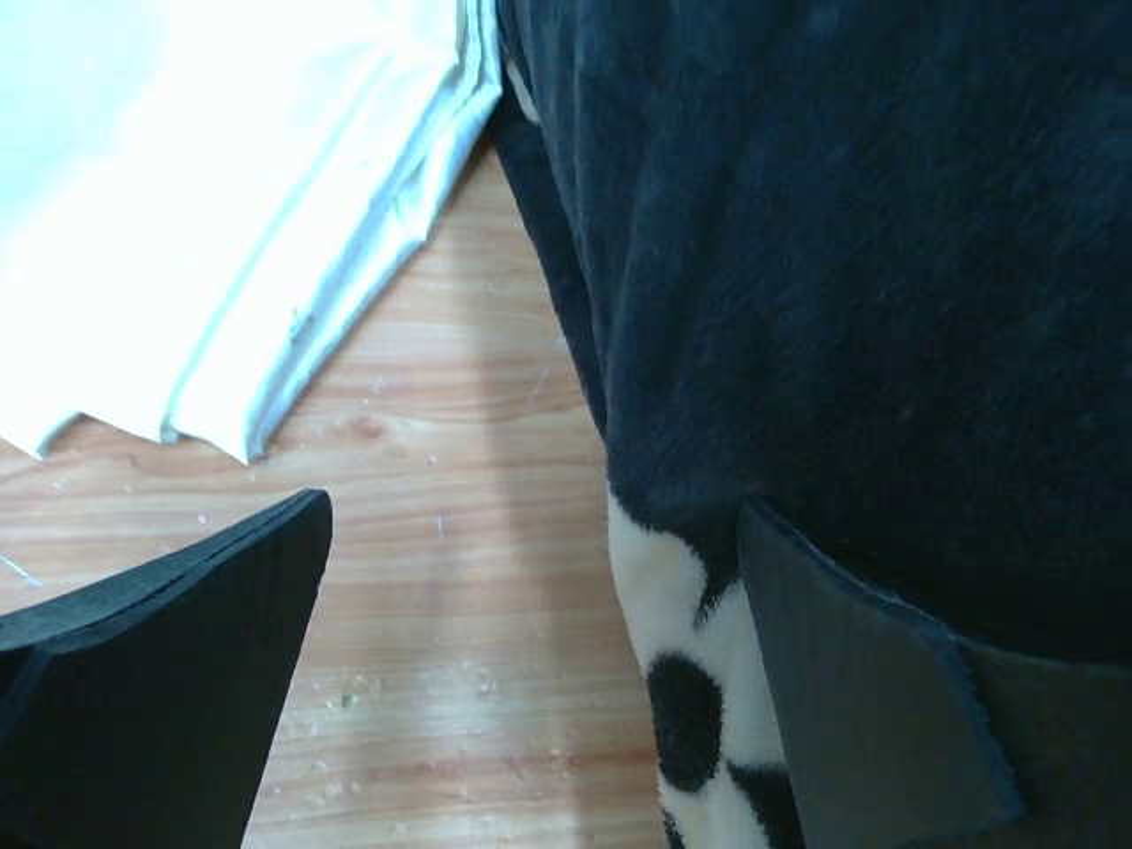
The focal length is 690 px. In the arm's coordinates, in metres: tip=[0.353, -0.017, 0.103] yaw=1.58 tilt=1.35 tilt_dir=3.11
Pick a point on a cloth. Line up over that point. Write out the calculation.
Cloth: pixel (225, 168)
Where the gripper would land: (482, 601)
Offset right in the picture: about -0.110 m
Offset up in the picture: about 0.152 m
Picture right, in the arm's axes = (cos(yaw), sin(yaw)) = (cos(1.58), sin(1.58)) = (-0.009, 1.000)
Picture up, in the arm's axes = (-sin(yaw), cos(yaw)) = (-1.000, -0.009)
Move = offset right * picture right + offset up * picture up = -0.110 * (-0.009, 1.000) + 0.152 * (-1.000, -0.009) = (-0.151, -0.111) m
New position = tip + move = (0.353, -0.017) + (-0.151, -0.111) = (0.202, -0.128) m
Distance to move = sqrt((-0.151)^2 + (-0.111)^2) = 0.187 m
Lined up before moving (within 0.02 m)? 0.187 >= 0.02, so no
